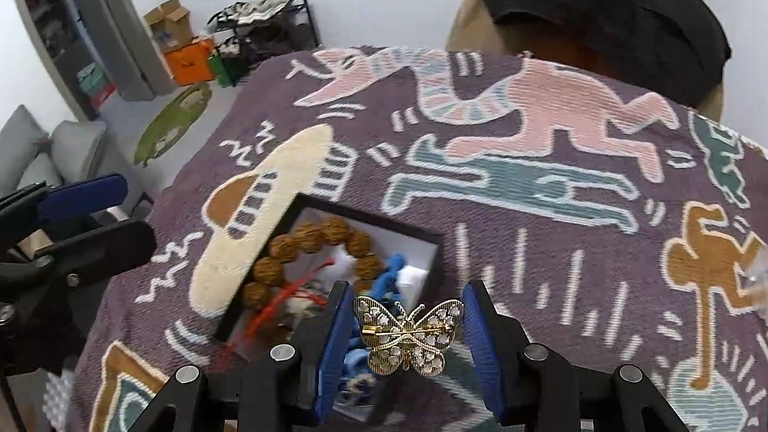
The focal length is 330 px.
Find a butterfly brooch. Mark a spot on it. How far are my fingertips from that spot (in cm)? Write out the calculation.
Where the fingertips would meet: at (409, 297), depth ≈ 12.9 cm
Butterfly brooch: at (408, 336), depth ≈ 11.7 cm
Forward = object depth − fingertip depth = 11.7 − 12.9 = -1.2 cm
Right of the fingertips ≈ 0.0 cm
Down from the fingertips ≈ 1.2 cm
Straight-line distance = √(forward² + right² + down²) = √((-1.2)² + 0.0² + 1.2²) = 1.7 cm
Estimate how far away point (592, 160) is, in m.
0.282
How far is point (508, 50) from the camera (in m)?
0.483
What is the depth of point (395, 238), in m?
0.206
